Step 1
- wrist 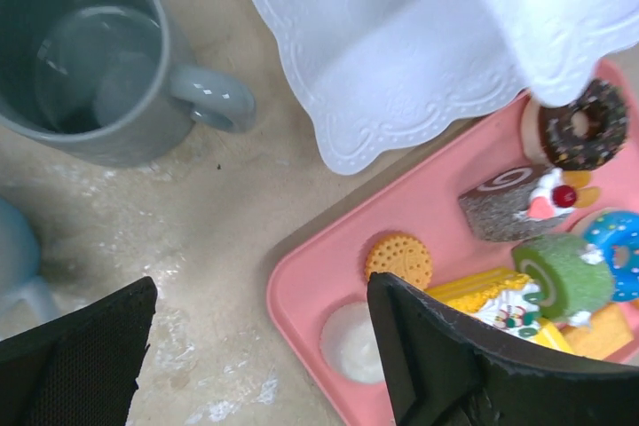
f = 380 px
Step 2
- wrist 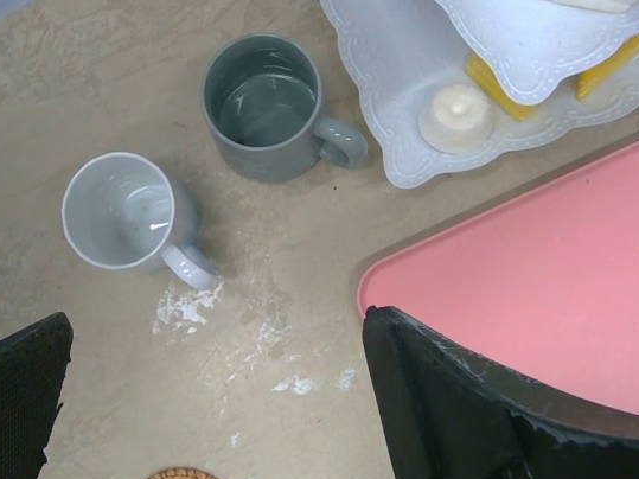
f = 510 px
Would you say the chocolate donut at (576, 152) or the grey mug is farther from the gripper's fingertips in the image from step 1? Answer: chocolate donut
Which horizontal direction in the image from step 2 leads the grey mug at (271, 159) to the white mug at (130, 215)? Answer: left
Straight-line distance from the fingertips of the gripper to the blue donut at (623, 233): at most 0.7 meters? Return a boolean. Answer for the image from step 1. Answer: true
